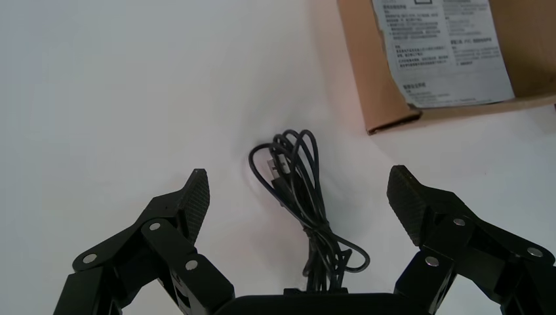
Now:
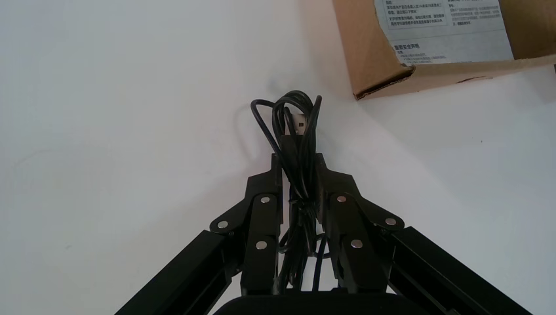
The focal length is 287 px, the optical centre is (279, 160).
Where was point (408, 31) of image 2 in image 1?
[415, 72]
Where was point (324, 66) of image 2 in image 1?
[340, 105]
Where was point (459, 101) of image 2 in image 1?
[463, 134]
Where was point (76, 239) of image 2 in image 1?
hidden
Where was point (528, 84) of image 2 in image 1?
[528, 118]
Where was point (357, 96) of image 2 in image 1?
[369, 131]
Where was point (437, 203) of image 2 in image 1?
hidden
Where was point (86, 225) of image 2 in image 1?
hidden
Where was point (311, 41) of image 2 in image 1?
[328, 82]
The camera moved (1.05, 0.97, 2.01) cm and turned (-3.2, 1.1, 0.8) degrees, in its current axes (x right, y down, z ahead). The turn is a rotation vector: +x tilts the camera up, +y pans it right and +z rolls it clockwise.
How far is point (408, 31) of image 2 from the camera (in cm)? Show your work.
In image 1: (415, 72)
Lens distortion: small
Corrected for the turn = (415, 72) rotated by (3.2, -1.1, -0.8) degrees = (409, 53)
Parallax in y = 53 - 31 = 22 px
Pixels from centre = 53 - 160 = -107 px
Depth = (focal length * move down - pixels from centre * move ahead) / parallax = (287 * 0.97 - (-107) * 2.01) / 22 = (278.39 - (-215.07)) / 22 = 493.46 / 22 = 22.4 cm
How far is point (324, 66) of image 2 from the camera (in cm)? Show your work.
In image 1: (340, 105)
Lens distortion: small
Corrected for the turn = (340, 105) rotated by (3.2, -1.1, -0.8) degrees = (334, 88)
Parallax in y = 88 - 66 = 22 px
Pixels from centre = 88 - 160 = -72 px
Depth = (focal length * move down - pixels from centre * move ahead) / parallax = (287 * 0.97 - (-72) * 2.01) / 22 = (278.39 - (-144.72)) / 22 = 423.11 / 22 = 19.2 cm
